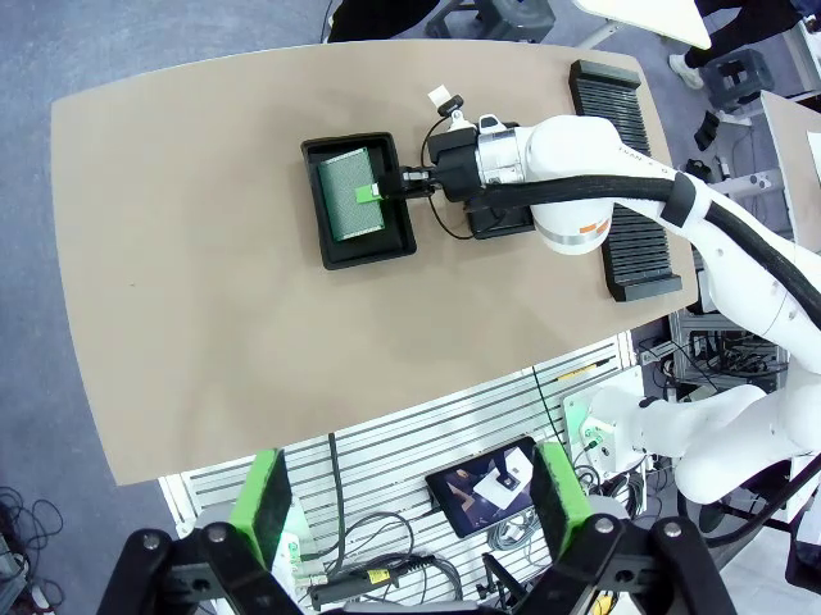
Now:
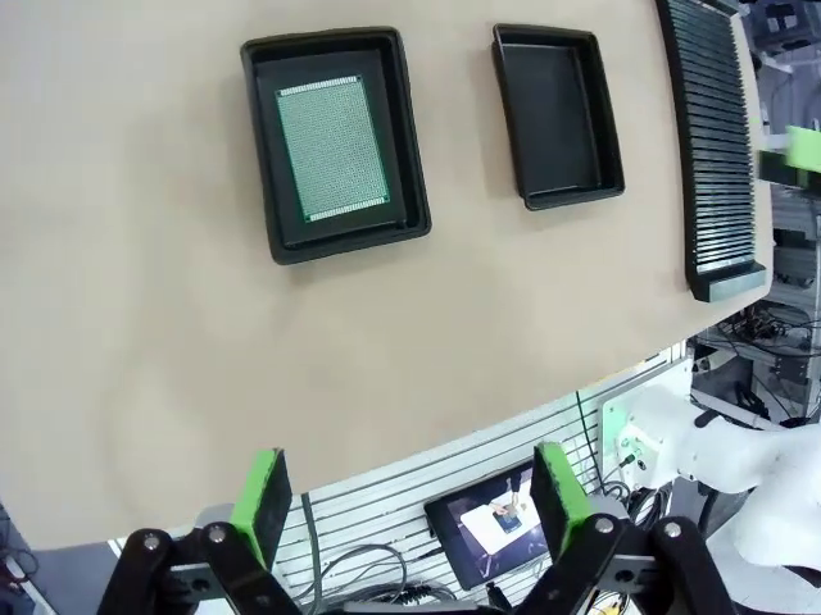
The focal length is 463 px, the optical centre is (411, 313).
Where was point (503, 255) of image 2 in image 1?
[465, 270]
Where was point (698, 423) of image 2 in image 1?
[642, 405]
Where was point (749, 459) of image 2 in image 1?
[685, 425]
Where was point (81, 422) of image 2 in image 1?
[184, 373]
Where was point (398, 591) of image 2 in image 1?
[406, 558]
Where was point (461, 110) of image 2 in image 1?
hidden
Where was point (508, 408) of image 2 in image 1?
[478, 376]
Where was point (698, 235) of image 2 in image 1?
[613, 254]
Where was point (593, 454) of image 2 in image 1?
[562, 444]
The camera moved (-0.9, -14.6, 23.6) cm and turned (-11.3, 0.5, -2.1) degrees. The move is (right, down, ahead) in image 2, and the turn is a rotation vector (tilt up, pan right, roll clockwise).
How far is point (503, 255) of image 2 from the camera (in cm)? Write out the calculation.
Same point in image 1: (465, 270)
Lens distortion: small
Corrected for the turn = (465, 270) rotated by (11.3, -0.5, 2.1) degrees = (466, 177)
Disparity in y = 177 − 255 = -78 px
Pixels from centre = 177 − 313 = -136 px
Depth = (focal length × move down − pixels from centre × move ahead) ÷ disparity = (463 × (-14.6) − (-136) × 23.6) ÷ (-78) = (-6759.8 − (-3209.6)) ÷ (-78) = -3550.2 ÷ (-78) = 45.5 cm
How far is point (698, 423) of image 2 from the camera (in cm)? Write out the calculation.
Same point in image 1: (642, 405)
Lens distortion: too large to triangulate
Depth ≈ 64.4 cm
